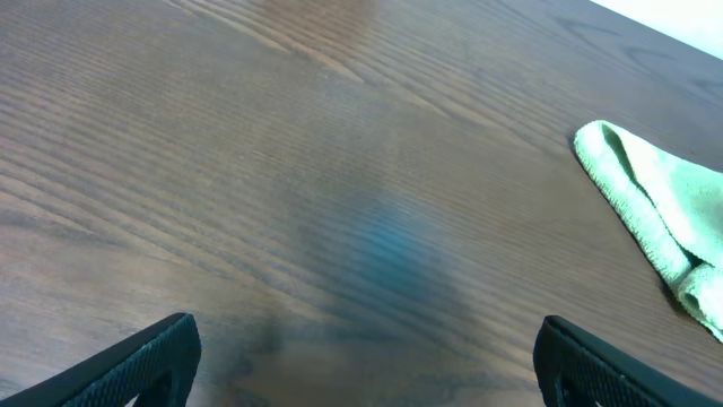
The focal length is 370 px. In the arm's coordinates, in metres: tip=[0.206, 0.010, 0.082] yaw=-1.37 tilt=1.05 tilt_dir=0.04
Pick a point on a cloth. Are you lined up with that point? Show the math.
Cloth: at (661, 191)
Going straight down, the gripper lands at: (305, 379)
Error right in the image ≈ 0.281 m
Error up in the image ≈ 0.152 m
Image right, in the arm's axes = (cos(yaw), sin(yaw)) = (cos(-1.37), sin(-1.37)) = (0.199, -0.980)
Image up, in the arm's axes = (-sin(yaw), cos(yaw)) = (0.980, 0.199)
Move = error right * image right + error up * image up = 0.281 * (0.199, -0.980) + 0.152 * (0.980, 0.199) = (0.205, -0.245) m
Target = tip + move = (0.206, 0.010) + (0.205, -0.245) = (0.411, -0.235) m
Length of the move = sqrt(0.205^2 + (-0.245)^2) = 0.319 m
Lined up (within 0.02 m)? 0.319 >= 0.02, so no
